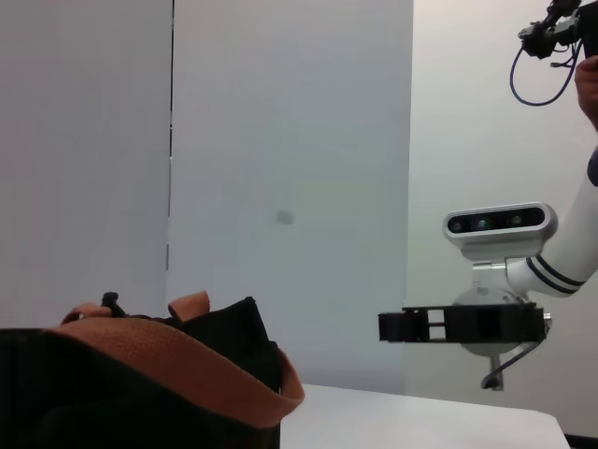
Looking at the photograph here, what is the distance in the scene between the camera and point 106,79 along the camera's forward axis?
795 mm

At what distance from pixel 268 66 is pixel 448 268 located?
1.489m

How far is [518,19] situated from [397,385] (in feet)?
5.661

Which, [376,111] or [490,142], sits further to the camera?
[490,142]

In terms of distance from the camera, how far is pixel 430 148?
2.223 meters

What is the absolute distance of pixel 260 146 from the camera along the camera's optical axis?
3.161 feet

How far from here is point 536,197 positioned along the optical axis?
2.153 metres

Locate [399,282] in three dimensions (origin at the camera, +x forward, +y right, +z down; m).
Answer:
(0.926, 0.173, 0.091)

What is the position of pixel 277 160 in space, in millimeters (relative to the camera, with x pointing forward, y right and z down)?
(958, -27, -113)

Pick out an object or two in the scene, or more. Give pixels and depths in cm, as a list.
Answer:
- bag [140,401]: 25.5 cm

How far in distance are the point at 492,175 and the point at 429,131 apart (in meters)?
0.292

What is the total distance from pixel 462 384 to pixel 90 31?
6.521 ft

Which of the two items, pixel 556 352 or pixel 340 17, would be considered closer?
pixel 340 17

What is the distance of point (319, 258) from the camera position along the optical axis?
947mm

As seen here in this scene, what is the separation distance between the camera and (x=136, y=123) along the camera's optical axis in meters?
0.884

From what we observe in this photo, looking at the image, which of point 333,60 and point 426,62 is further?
point 426,62

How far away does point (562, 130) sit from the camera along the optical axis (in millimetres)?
2129

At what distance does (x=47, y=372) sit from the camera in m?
0.239
